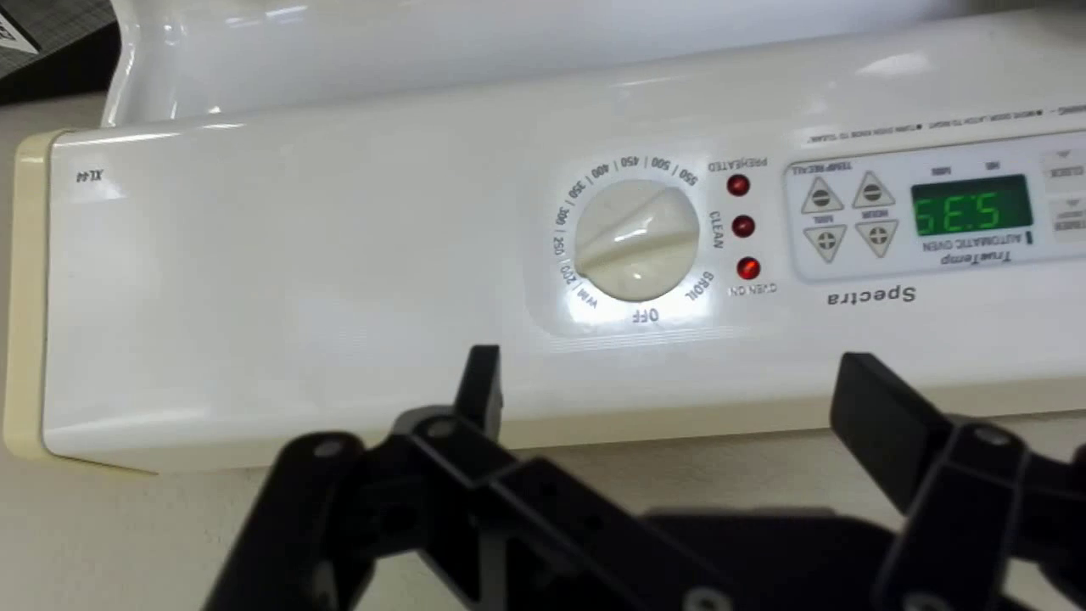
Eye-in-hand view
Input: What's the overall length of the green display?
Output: 44 mm
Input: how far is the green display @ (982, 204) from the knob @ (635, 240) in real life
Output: 141 mm
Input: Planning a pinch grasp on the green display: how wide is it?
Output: 21 mm
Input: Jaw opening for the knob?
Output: 50 mm
